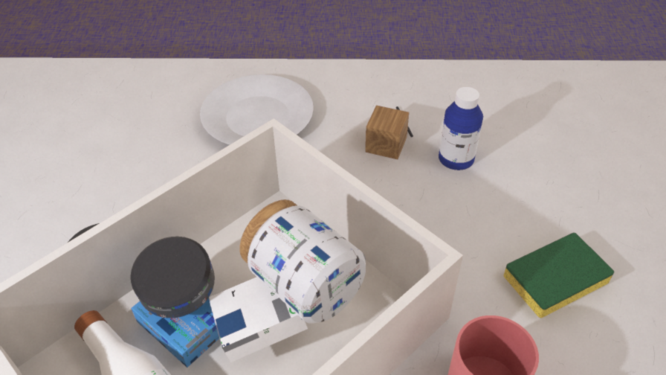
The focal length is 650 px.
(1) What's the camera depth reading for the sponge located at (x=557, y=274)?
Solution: 0.761 m
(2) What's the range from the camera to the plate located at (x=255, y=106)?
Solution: 1.009 m
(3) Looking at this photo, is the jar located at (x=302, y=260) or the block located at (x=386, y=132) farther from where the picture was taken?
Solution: the block
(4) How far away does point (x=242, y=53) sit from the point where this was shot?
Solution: 2.436 m
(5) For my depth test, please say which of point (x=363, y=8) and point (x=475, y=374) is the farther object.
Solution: point (x=363, y=8)
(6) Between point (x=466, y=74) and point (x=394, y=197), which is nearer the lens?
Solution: point (x=394, y=197)
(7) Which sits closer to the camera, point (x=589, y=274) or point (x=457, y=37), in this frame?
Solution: point (x=589, y=274)
